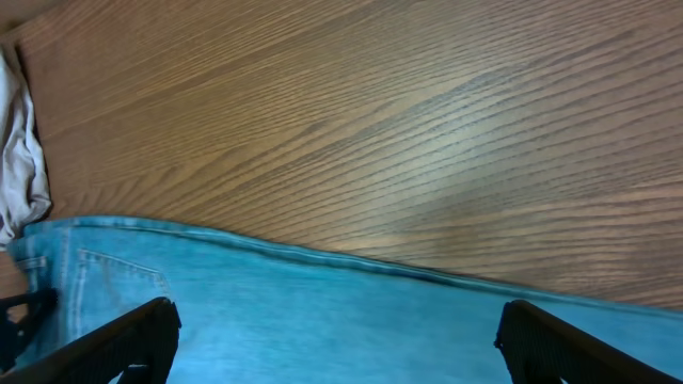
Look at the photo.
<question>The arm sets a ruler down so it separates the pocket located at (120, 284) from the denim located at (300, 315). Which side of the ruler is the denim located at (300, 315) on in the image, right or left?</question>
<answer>right</answer>
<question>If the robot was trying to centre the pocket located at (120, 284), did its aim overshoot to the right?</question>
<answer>yes</answer>
